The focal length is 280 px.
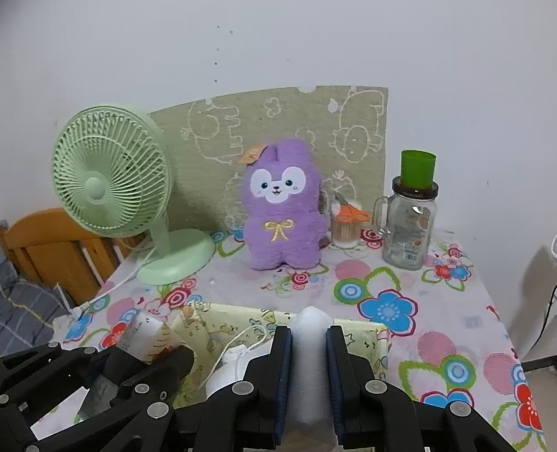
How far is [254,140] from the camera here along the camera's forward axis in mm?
494

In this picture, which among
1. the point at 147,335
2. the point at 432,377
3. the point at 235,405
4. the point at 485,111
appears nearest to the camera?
the point at 235,405

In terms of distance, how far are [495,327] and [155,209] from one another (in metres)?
0.516

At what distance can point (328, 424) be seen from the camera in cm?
7.5

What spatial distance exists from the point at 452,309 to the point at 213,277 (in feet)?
1.252

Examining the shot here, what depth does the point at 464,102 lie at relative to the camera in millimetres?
379

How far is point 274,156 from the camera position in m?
0.462

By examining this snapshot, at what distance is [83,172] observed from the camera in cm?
30.8

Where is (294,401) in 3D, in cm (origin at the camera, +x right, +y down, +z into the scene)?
(0.4, 6.1, 8.1)

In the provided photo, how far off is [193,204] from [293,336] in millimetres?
514

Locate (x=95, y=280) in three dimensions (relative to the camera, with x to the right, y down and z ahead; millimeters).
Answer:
(-620, 155, 763)

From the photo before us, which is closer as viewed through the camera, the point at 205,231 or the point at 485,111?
the point at 485,111

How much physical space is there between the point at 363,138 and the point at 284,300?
1.015 ft

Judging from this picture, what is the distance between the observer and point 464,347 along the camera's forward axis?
25.7 centimetres

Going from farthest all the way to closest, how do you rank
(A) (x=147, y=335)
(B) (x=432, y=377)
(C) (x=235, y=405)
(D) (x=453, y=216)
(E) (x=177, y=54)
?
(D) (x=453, y=216), (E) (x=177, y=54), (B) (x=432, y=377), (A) (x=147, y=335), (C) (x=235, y=405)

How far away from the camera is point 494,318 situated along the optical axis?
0.283 metres

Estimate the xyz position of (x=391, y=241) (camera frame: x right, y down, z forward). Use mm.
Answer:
(174, 21, 401)

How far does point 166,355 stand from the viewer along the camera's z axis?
12.2 centimetres

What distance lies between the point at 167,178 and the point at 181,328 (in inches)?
8.29

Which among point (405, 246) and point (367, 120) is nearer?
point (405, 246)

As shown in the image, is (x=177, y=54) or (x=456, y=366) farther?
(x=177, y=54)

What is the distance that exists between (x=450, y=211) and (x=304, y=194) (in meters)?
0.312

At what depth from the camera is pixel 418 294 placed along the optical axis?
354 mm
